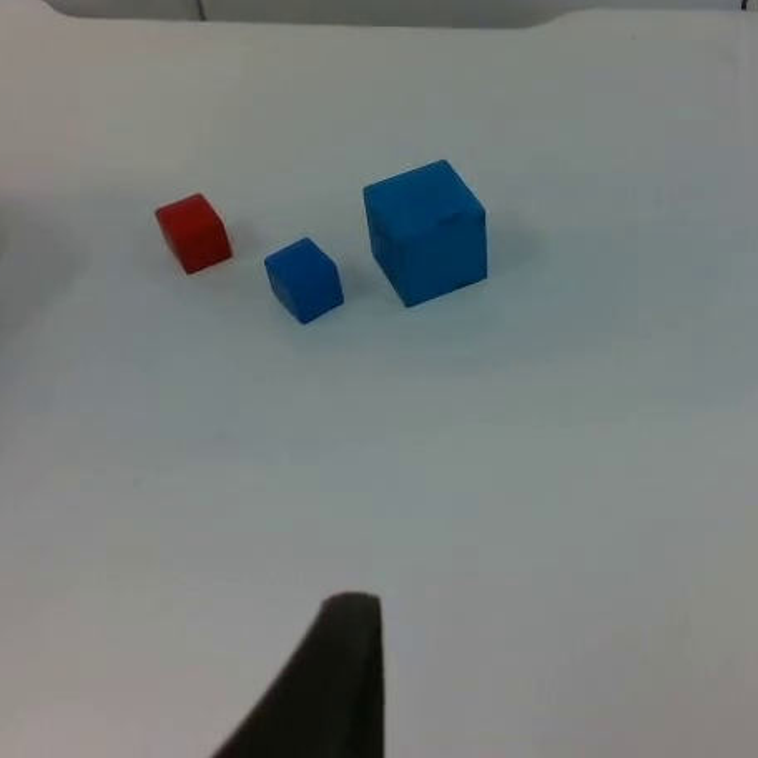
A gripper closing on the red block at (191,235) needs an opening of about 32 millimeters.
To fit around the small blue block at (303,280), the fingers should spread 38 millimeters.
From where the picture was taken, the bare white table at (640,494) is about 459 millimeters away.
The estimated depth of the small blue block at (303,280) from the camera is 527 millimeters.
